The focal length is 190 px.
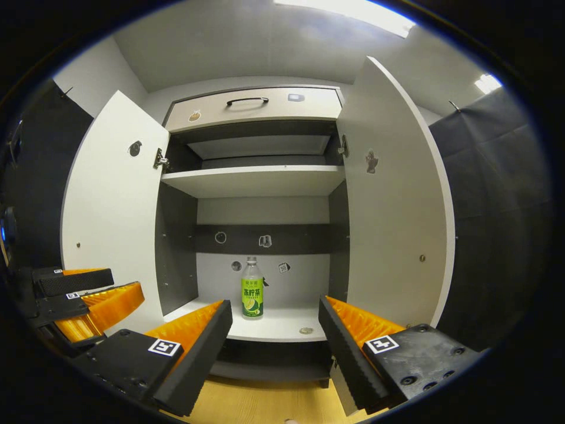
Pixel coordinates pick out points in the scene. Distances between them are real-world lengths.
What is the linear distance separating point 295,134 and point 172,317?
27.32 inches

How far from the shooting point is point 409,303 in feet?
0.498

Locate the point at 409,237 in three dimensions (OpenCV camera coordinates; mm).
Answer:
(148, 32, 180)

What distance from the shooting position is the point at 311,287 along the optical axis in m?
0.584

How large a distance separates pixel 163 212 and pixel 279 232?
1.192ft

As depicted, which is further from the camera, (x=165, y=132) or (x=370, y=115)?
(x=165, y=132)

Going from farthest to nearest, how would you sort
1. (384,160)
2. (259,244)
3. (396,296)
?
(259,244)
(384,160)
(396,296)

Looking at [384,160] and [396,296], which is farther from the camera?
[384,160]

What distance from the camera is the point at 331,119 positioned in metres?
0.426

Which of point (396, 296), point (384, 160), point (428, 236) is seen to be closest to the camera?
point (428, 236)

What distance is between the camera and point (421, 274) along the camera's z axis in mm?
147

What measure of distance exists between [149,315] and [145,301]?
0.047 metres

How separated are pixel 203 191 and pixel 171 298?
0.387 metres

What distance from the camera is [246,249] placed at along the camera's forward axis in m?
0.603

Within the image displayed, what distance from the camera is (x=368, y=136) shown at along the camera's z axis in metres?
0.270

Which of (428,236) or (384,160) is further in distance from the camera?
(384,160)

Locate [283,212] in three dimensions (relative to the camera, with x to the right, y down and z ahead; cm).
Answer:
(0.3, 0.3, 62.1)

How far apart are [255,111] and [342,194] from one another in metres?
0.338

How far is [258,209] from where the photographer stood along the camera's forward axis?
62.4cm

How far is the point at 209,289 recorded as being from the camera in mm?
583

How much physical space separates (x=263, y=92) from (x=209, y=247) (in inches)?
23.41

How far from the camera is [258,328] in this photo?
393mm

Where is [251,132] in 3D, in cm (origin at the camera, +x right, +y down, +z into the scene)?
(-8.4, -25.8, 48.4)
